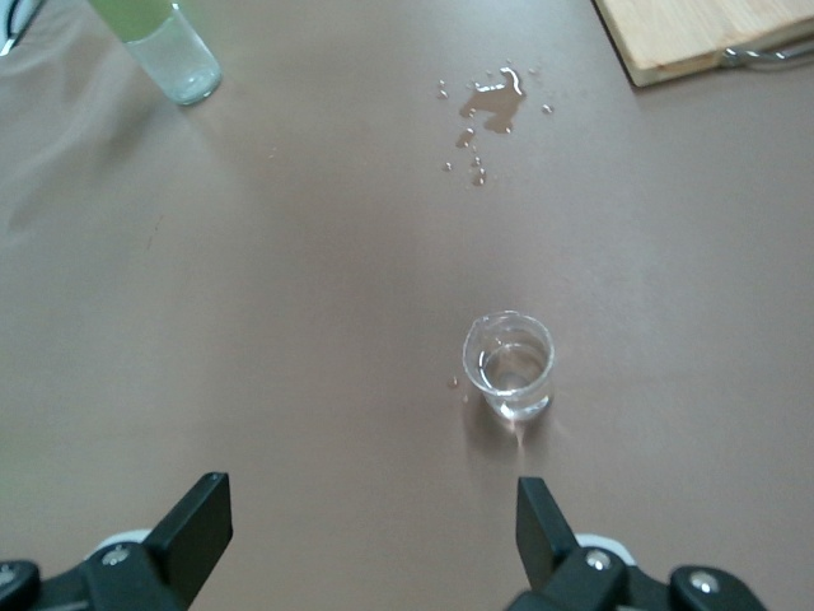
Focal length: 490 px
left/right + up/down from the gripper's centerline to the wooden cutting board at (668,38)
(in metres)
right: 0.217 m and up: 0.245 m
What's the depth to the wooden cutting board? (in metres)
approximately 0.385 m
